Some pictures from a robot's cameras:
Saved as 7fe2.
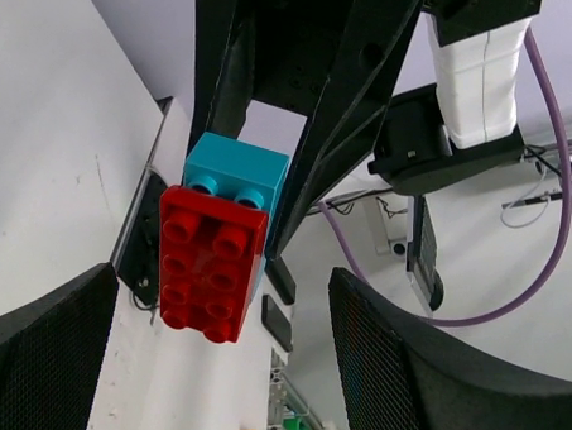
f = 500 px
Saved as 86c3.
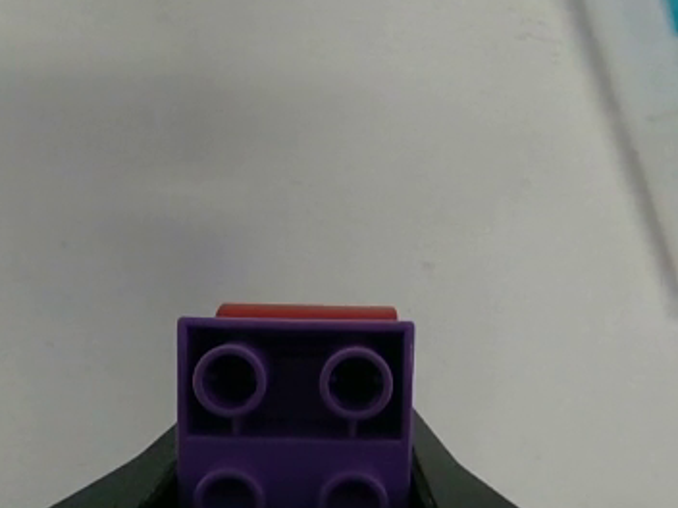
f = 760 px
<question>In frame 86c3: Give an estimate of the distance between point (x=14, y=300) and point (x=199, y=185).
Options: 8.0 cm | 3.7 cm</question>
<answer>8.0 cm</answer>
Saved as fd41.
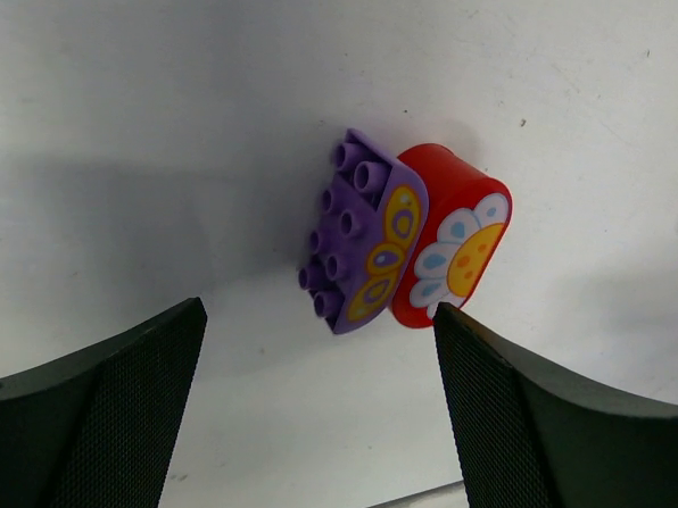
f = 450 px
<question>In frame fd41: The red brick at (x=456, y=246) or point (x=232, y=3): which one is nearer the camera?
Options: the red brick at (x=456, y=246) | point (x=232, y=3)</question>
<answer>point (x=232, y=3)</answer>
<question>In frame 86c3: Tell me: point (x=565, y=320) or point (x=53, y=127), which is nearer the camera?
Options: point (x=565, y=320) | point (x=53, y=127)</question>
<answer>point (x=53, y=127)</answer>
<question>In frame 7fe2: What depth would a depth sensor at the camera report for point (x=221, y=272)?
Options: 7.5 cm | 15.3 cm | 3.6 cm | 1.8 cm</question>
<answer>15.3 cm</answer>
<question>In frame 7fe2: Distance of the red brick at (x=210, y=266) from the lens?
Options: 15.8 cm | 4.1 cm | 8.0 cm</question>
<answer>15.8 cm</answer>
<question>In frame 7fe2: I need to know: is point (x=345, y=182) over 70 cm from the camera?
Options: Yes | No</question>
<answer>No</answer>
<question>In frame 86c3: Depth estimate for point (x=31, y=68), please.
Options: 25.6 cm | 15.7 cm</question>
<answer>25.6 cm</answer>
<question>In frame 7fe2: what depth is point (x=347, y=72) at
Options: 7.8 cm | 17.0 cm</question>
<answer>17.0 cm</answer>
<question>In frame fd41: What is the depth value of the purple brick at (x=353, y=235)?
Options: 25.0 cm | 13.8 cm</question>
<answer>13.8 cm</answer>
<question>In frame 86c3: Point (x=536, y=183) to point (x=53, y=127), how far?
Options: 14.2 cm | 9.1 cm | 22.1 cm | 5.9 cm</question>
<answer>22.1 cm</answer>
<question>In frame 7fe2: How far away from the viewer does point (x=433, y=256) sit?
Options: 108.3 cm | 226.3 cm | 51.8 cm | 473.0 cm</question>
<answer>108.3 cm</answer>
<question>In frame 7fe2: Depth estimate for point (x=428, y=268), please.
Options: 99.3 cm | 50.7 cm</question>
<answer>99.3 cm</answer>
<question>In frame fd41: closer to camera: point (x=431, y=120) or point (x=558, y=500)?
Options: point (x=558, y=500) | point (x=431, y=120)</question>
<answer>point (x=558, y=500)</answer>
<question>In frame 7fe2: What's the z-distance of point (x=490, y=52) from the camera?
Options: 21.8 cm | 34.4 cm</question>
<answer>34.4 cm</answer>
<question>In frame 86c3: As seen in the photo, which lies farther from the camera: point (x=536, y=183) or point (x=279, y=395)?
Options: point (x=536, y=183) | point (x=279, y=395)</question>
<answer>point (x=536, y=183)</answer>
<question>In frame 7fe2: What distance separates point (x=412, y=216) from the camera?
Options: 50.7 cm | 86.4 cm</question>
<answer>86.4 cm</answer>
